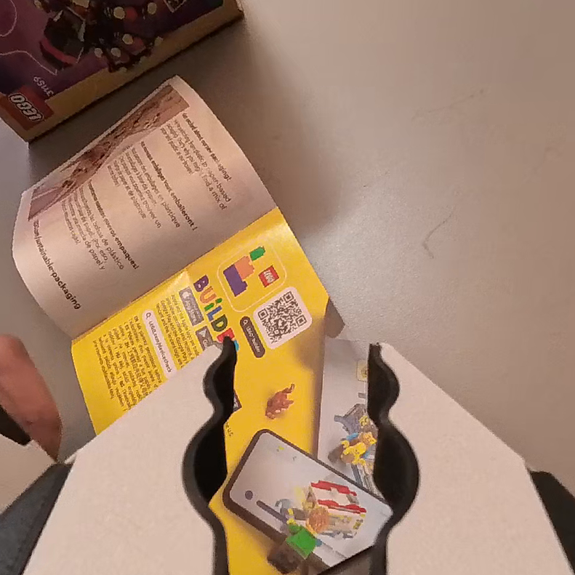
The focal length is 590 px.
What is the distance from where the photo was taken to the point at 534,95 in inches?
9.02

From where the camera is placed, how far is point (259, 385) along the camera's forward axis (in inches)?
8.13

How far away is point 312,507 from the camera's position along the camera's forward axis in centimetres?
17.5

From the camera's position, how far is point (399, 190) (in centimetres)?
23.1

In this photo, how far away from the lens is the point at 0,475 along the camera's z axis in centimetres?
15.6
